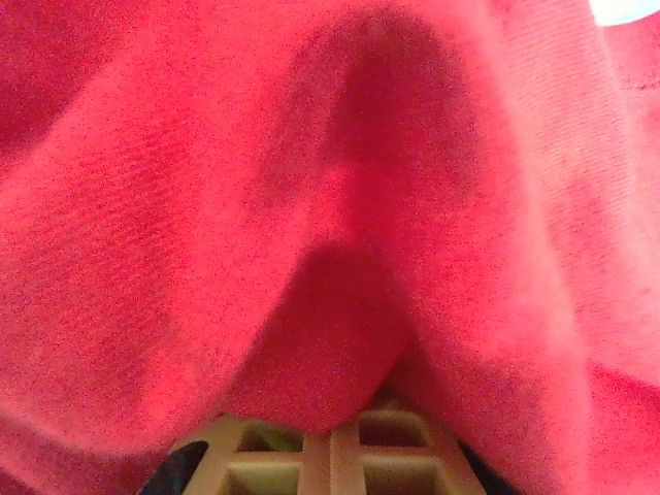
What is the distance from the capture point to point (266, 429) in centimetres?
7.1

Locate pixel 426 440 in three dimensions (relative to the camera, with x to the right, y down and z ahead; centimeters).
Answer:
(1.7, 3.2, 6.6)

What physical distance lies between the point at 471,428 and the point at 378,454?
1.6cm

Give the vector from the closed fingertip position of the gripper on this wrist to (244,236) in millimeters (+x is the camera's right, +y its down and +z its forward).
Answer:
(-14, -36, -27)

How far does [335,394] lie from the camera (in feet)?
0.227

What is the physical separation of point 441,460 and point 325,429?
19 millimetres

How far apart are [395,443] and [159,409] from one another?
1.65 inches

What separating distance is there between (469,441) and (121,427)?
56mm

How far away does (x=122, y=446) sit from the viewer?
65 millimetres

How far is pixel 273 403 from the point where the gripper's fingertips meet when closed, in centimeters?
2.7

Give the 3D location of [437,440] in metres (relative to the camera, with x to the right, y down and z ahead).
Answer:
(0.018, 0.031, 0.063)

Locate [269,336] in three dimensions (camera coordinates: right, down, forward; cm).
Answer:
(-1.0, 1.6, 7.0)

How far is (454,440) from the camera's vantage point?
6.3cm

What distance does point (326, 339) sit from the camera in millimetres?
70

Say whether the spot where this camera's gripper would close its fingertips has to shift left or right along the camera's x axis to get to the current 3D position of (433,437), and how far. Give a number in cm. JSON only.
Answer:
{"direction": "right", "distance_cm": 1.7}

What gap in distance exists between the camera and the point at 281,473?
59 mm

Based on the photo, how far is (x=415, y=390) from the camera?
0.071 m

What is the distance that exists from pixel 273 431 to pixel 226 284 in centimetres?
2.9

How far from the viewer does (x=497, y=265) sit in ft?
0.199

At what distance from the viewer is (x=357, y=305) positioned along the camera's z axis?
70 mm
